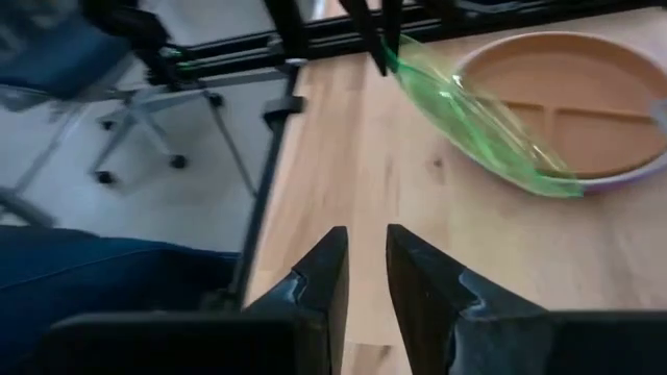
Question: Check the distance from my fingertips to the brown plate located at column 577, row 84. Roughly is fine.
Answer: 34cm

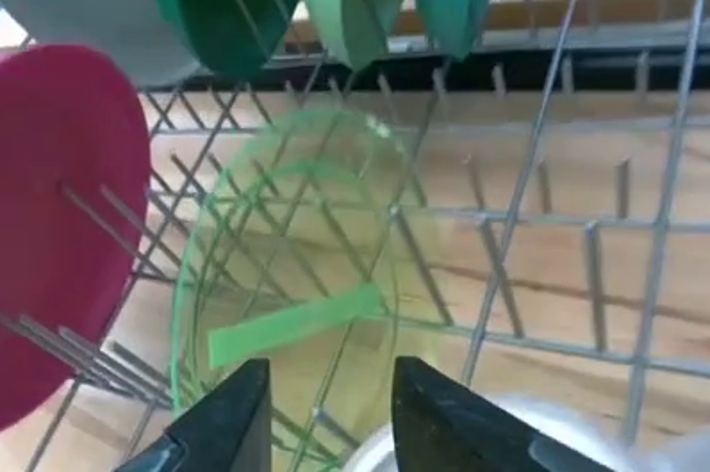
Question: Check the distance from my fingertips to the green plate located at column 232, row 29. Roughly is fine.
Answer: 31cm

